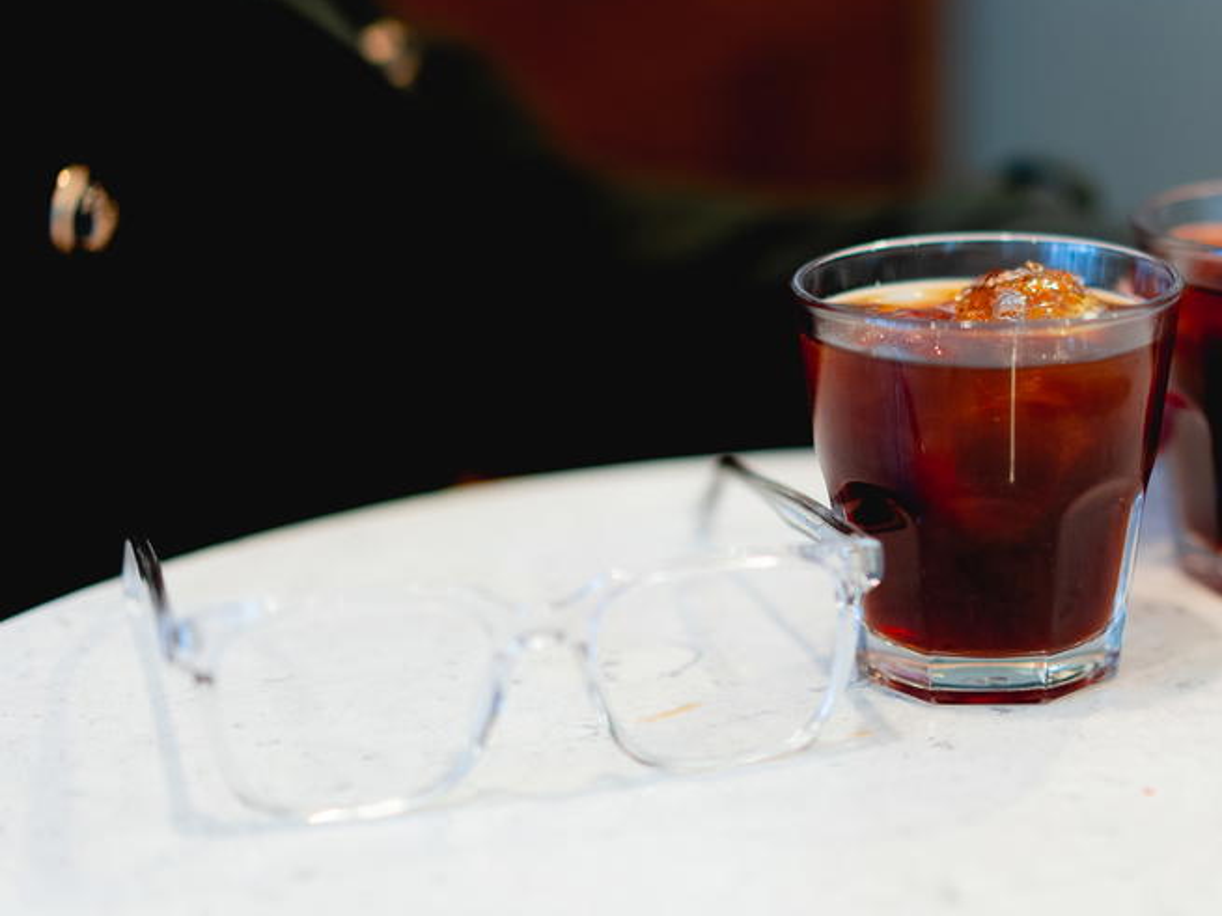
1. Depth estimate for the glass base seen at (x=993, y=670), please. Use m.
0.548 meters
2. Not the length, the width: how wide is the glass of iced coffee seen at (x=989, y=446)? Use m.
0.098 meters
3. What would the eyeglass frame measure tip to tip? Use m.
0.145 meters
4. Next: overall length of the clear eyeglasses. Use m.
0.139 meters
